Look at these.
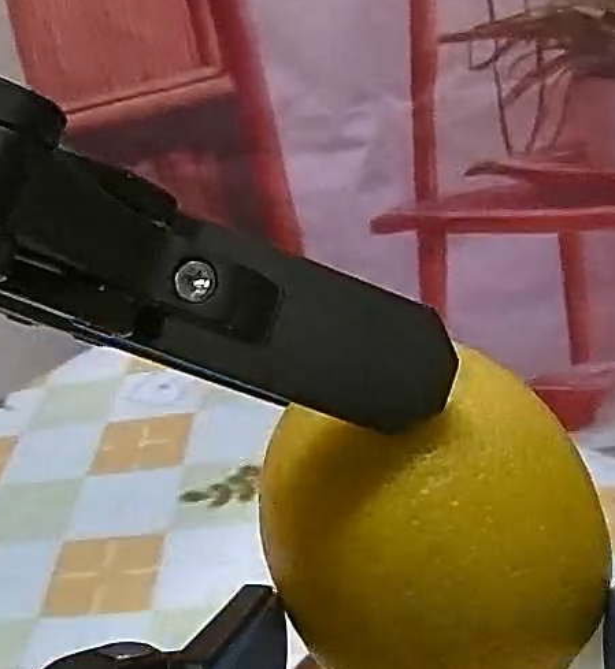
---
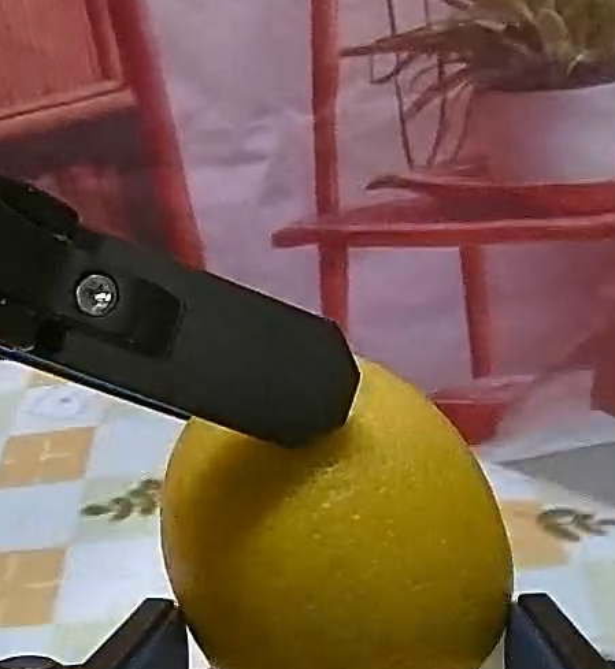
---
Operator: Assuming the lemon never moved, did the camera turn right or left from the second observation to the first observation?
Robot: left
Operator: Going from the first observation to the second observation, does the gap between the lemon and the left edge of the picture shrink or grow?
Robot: shrink
